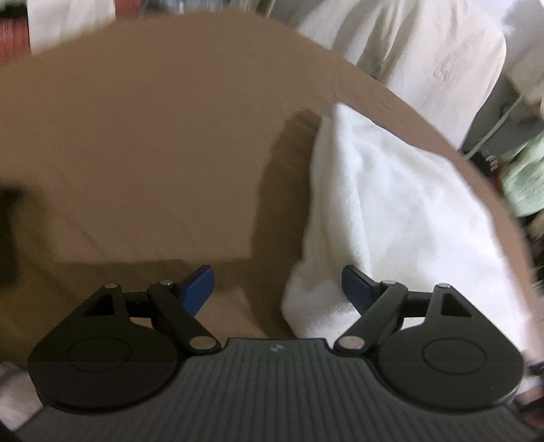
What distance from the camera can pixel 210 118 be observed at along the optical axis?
24.7cm

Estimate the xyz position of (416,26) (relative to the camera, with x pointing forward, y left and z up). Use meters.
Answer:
(0.604, -0.503, 0.703)

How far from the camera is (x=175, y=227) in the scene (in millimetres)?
170

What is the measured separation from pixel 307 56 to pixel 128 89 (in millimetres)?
435

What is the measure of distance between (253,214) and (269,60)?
34.7 cm

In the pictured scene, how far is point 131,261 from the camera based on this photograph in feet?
0.470

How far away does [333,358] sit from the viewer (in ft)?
0.189

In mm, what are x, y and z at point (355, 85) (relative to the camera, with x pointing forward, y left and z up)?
(521, -187, 323)

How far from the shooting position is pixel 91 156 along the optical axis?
0.161 metres

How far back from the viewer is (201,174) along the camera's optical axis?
0.673 ft

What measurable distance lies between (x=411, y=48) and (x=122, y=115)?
939 millimetres

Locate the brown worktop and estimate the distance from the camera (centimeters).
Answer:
(153, 136), 20.1 centimeters

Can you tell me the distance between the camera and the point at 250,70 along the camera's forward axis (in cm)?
34.7

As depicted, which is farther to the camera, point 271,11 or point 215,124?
point 271,11

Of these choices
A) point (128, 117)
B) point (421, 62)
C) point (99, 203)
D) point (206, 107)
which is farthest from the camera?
point (421, 62)

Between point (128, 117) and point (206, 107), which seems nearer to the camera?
point (128, 117)

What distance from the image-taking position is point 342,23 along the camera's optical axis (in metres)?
0.751

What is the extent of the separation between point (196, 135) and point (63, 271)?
0.168 m
